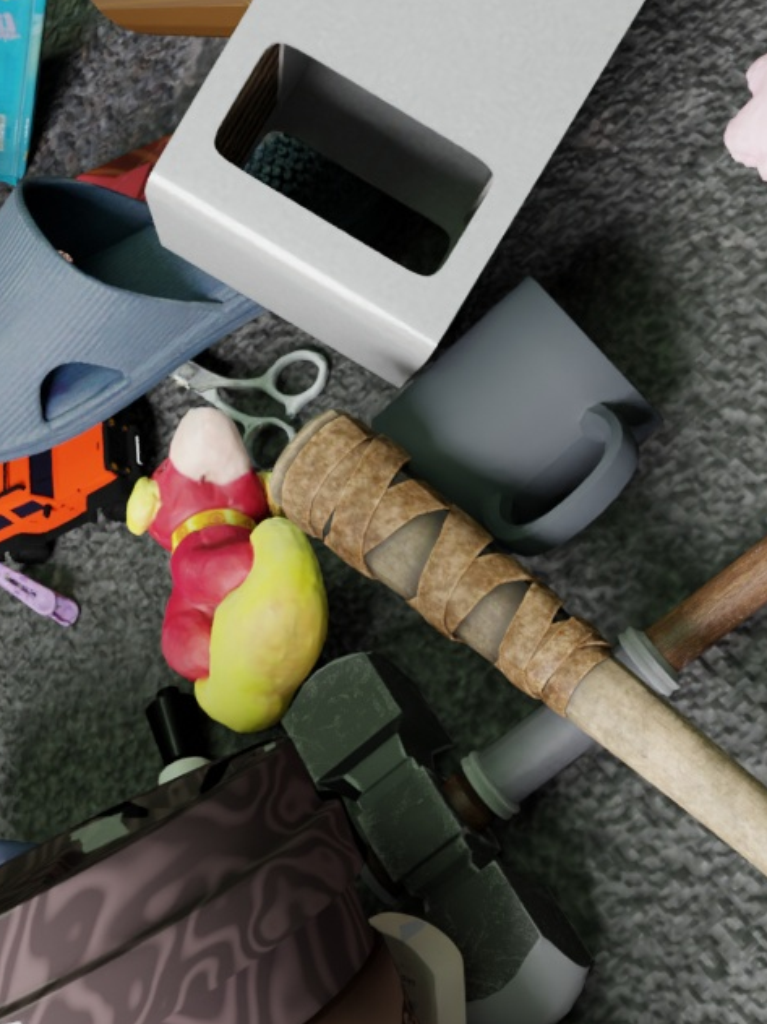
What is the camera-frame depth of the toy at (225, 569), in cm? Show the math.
Edges: (184, 414), (275, 725)
Real size parallel to the image plane ≈ 13.2 cm
Apparent size = √((275 - 184)² + (725 - 414)²) = 324 px
Focal length ≈ 1490 px
Depth = focal length · real size / apparent size = 1490 · 13.2 / 324 = 60.7 cm
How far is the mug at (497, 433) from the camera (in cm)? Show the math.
Edges: (446, 348), (600, 514)
Real size parallel to the image plane ≈ 8.0 cm
Apparent size = √((600 - 446)² + (514 - 348)²) = 226 px
Depth = focal length · real size / apparent size = 1490 · 8.0 / 226 = 52.7 cm
